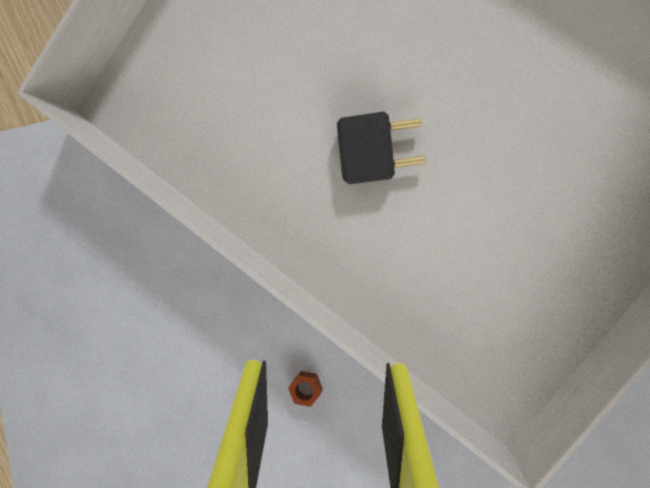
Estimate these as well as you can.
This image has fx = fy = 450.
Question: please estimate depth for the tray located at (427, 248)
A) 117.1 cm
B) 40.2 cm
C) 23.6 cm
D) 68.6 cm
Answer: C) 23.6 cm

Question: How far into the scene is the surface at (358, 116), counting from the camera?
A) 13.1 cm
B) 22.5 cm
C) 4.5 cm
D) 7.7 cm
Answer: B) 22.5 cm

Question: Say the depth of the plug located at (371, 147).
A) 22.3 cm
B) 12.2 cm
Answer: A) 22.3 cm

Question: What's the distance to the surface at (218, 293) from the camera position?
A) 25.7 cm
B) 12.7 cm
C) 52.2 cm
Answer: A) 25.7 cm

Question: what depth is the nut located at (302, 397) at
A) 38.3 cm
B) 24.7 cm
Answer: B) 24.7 cm

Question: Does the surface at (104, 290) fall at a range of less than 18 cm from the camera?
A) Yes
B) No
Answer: B) No

